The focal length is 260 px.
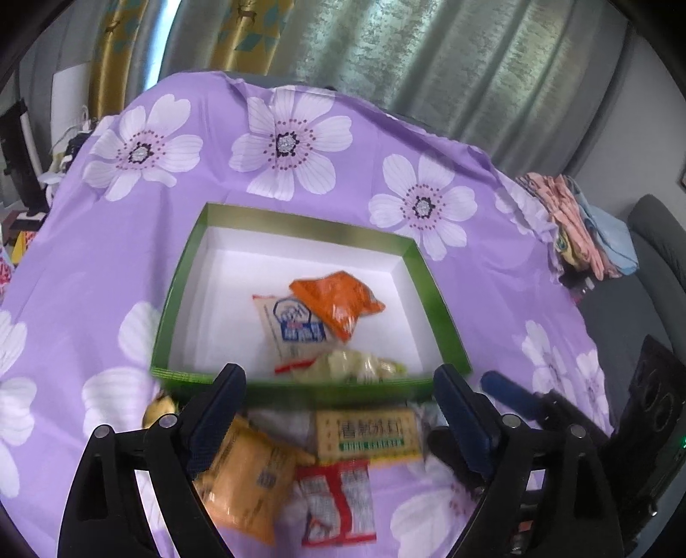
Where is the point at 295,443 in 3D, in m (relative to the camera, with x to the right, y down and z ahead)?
(-0.039, 0.129, 0.199)

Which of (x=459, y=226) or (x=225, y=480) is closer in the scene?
(x=225, y=480)

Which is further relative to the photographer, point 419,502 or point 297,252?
point 297,252

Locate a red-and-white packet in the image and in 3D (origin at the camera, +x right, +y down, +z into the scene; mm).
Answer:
(339, 498), at (-1, 157, 158)

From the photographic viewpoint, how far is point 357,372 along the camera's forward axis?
0.210 m

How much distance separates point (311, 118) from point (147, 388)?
470mm

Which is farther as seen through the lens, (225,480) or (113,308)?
(113,308)

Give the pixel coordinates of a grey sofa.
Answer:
[652,241]

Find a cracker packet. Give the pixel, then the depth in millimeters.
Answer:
(369,434), 208 millimeters

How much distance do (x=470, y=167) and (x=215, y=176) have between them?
511 millimetres

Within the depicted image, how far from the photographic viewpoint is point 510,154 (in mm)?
891

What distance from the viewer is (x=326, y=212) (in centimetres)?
46.8

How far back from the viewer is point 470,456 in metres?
0.067

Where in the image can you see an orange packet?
[339, 303]

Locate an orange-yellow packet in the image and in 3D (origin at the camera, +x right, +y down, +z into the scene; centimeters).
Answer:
(249, 477), at (-6.4, 12.9, 14.5)

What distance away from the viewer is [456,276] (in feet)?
1.456

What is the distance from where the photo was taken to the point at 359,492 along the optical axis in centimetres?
16.7

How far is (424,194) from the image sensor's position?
0.498 meters

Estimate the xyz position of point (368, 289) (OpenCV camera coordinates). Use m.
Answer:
(0.030, -0.005, 0.291)

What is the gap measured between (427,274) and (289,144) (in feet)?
1.079

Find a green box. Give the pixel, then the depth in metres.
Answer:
(300,223), 0.299 metres

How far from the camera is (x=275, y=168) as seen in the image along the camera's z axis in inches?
16.94

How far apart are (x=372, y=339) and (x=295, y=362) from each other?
4.00 inches
